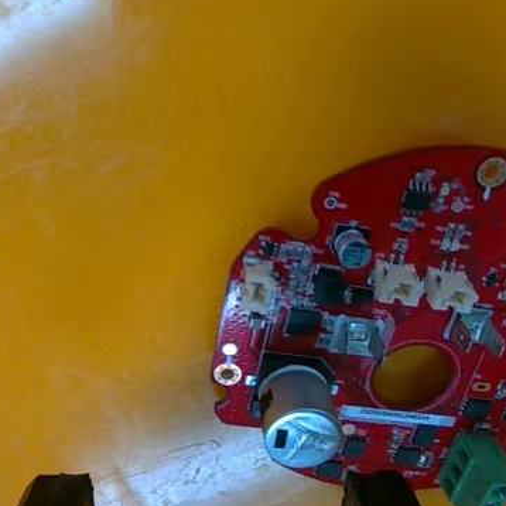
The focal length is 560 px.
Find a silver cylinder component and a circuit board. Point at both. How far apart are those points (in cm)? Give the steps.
Silver cylinder component: at (300, 419), depth ≈ 10.8 cm
Circuit board: at (477, 262), depth ≈ 11.2 cm
Gap across the image ≈ 4.7 cm
Depth gap = 11.2 − 10.8 = 0.4 cm
Straight-line distance = √(gap across the image² + depth gap²) = √(4.7² + 0.4²) = 4.7 cm
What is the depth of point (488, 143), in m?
0.12
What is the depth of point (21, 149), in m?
0.12
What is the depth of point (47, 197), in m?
0.12
